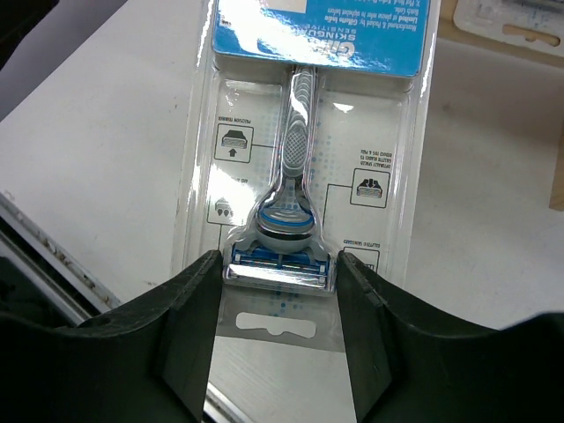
- distance from camera to the spot at pixel <408, 82>: 0.137 metres.
- depth to the spot at pixel <80, 197>: 0.441 metres.
- measured depth of the spot at pixel <199, 284>: 0.107 metres.
- depth to the spot at pixel <378, 146>: 0.147 metres.
- the spot at pixel <326, 41> camera distance: 0.131 metres.
- depth of the spot at pixel <463, 250>: 0.398 metres.
- the spot at pixel <449, 299> z distance from camera: 0.385 metres.
